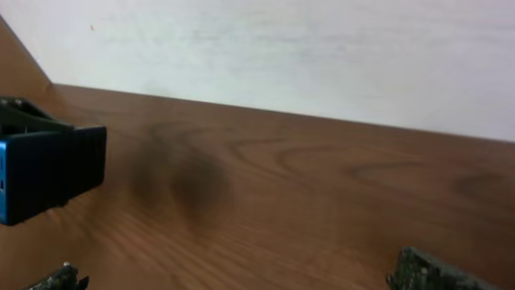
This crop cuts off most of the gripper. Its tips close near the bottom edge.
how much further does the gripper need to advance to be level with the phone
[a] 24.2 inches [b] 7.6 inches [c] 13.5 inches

[b]

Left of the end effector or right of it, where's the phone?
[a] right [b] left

[b]

